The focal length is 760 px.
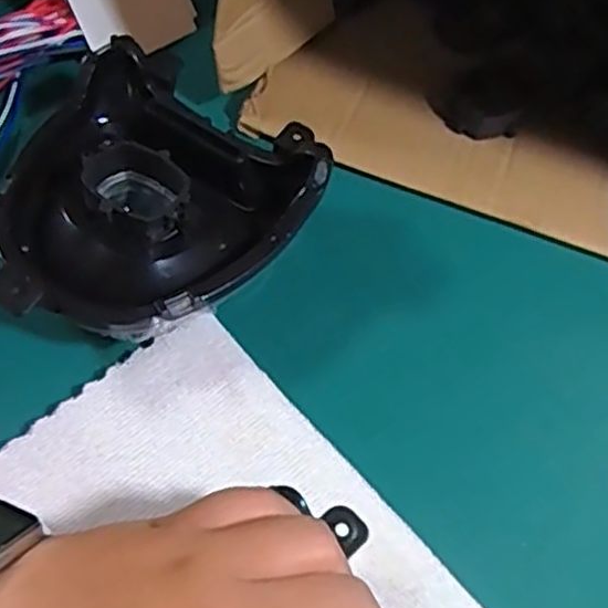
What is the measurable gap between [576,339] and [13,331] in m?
0.261

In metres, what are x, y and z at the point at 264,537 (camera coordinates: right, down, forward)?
(-0.013, 0.068, 0.228)

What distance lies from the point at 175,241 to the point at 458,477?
16.0 centimetres

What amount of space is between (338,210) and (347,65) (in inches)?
3.83

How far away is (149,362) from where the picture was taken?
33.1 cm

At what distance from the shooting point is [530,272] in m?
0.393

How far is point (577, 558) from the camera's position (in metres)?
0.337

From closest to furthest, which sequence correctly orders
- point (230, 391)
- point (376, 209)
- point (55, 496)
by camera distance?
point (55, 496) → point (230, 391) → point (376, 209)

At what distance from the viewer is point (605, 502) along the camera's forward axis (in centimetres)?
34.5

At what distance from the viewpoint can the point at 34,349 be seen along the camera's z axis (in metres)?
0.343

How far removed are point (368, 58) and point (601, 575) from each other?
281 mm

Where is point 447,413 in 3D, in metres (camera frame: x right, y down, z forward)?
(0.061, 0.048, 0.357)

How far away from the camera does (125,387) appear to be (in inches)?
12.75

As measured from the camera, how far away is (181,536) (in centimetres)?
23.0

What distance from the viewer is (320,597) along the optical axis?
0.705 ft

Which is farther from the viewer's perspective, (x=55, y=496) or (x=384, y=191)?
(x=384, y=191)

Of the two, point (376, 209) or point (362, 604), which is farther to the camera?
point (376, 209)

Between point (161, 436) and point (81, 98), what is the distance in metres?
0.170

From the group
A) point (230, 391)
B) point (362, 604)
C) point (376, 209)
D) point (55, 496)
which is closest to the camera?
point (362, 604)

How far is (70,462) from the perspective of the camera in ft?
1.000

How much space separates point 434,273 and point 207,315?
0.387 feet

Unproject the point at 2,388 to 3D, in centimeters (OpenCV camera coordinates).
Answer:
(-14.0, 4.0, 33.9)

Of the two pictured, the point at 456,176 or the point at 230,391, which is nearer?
the point at 230,391
